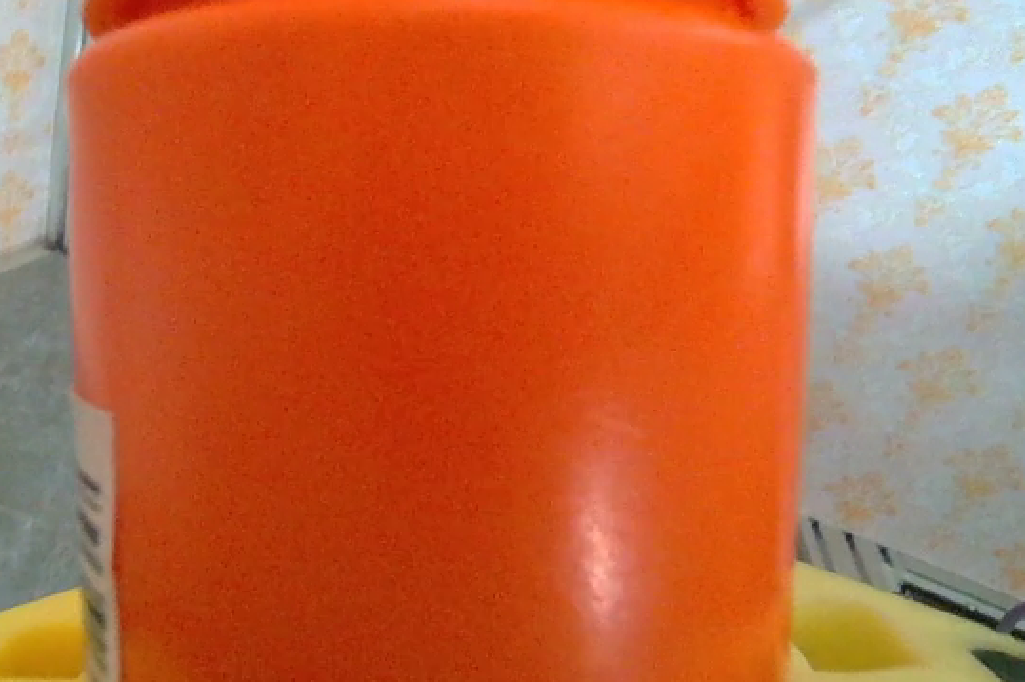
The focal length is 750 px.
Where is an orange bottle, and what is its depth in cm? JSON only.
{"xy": [442, 105], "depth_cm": 4.4}
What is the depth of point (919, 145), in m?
0.537
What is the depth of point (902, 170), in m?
0.545
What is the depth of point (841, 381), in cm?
60.3
